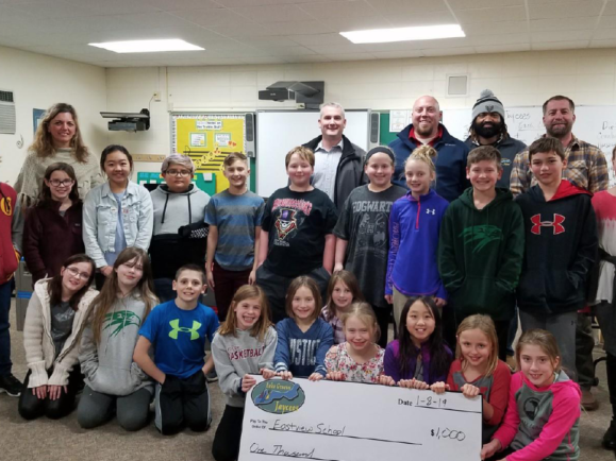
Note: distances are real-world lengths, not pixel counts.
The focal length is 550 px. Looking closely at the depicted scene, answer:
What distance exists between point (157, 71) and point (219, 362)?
233 inches

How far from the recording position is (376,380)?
6.94ft

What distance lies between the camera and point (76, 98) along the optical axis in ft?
23.9

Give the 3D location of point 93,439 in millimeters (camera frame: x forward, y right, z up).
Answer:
(2571, -982, -958)

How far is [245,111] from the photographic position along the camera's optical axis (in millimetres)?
7150

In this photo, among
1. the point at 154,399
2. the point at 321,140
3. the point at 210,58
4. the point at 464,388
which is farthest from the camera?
the point at 210,58

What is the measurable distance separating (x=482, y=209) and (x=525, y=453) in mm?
940

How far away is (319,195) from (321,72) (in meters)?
4.32

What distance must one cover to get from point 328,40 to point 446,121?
1693 mm

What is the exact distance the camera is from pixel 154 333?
2657 millimetres

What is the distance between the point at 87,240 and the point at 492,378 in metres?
2.14

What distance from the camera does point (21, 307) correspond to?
13.6ft

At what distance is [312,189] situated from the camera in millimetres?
2893

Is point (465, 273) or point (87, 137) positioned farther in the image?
point (87, 137)

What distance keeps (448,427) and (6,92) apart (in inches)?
248

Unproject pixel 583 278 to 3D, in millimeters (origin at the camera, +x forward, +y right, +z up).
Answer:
(2170, 1110, -195)

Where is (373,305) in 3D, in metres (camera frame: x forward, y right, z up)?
(2.62, 0.32, -0.36)

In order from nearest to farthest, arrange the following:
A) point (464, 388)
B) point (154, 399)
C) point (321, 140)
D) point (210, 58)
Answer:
point (464, 388) → point (154, 399) → point (321, 140) → point (210, 58)

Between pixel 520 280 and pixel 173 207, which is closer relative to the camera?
pixel 520 280

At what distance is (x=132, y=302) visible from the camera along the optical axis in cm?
278

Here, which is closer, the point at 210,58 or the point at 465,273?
the point at 465,273

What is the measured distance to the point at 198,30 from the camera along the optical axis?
537 cm

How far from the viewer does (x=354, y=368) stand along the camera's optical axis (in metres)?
2.28
